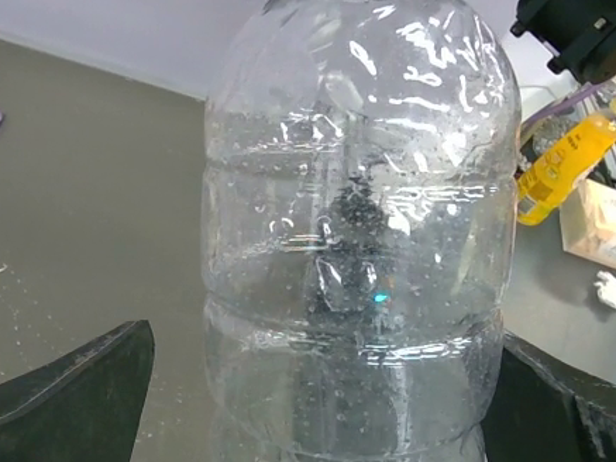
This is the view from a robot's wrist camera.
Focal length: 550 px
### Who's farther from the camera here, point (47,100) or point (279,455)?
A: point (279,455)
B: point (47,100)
B

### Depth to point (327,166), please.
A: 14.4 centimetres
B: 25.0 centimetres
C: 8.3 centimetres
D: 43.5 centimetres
C

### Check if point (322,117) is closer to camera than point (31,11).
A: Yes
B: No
A

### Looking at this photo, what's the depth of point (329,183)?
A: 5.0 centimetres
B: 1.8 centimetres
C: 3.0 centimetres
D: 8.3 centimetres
D

